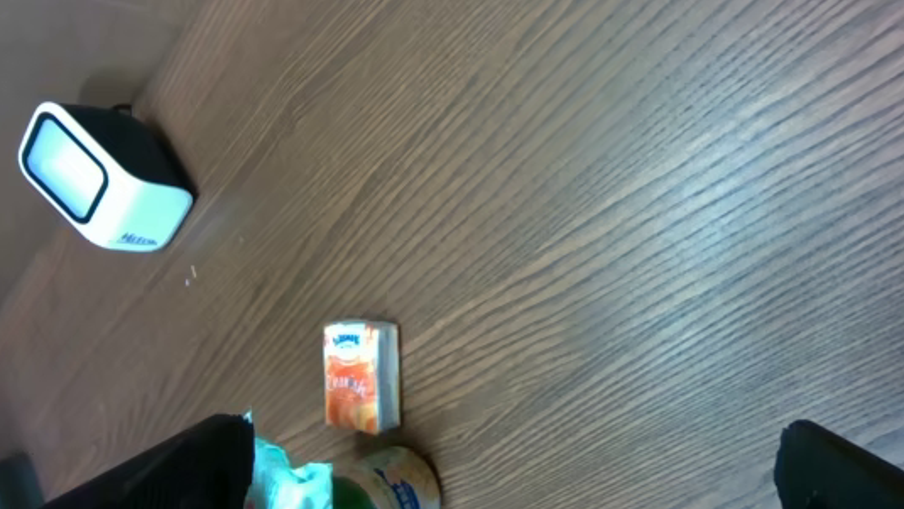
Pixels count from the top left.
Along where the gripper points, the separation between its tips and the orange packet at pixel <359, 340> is twenty-five centimetres.
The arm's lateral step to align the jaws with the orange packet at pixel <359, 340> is eleven centimetres left.
